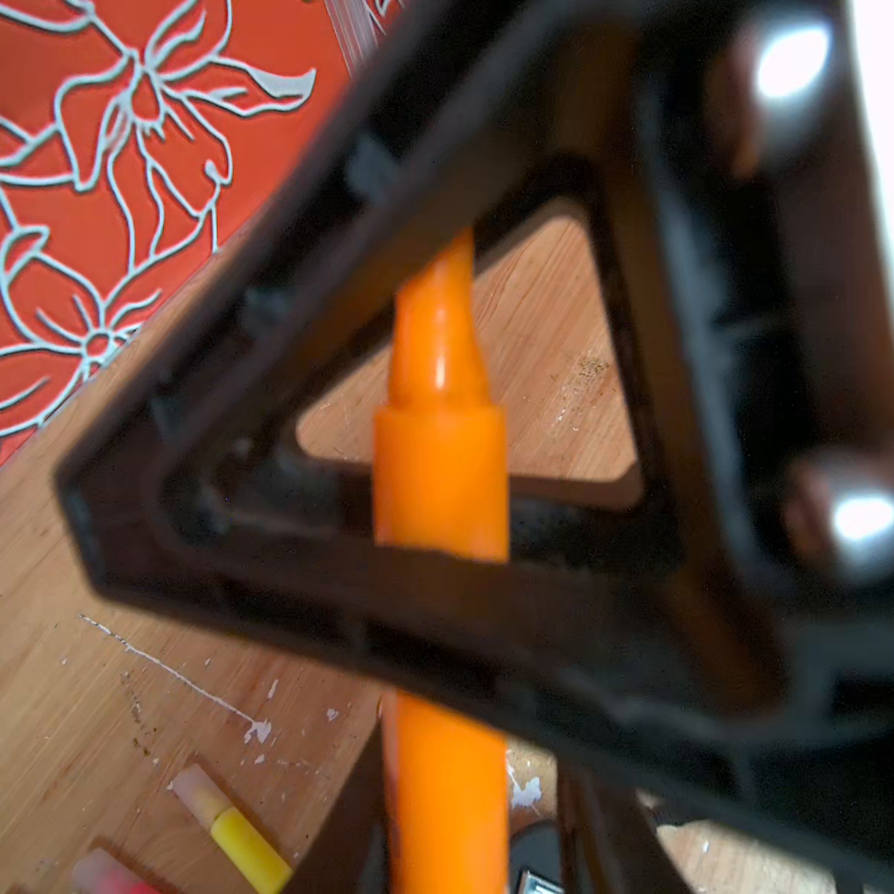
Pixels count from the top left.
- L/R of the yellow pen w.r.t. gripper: left
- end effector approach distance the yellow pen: 84 mm
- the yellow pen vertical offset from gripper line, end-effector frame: down 210 mm
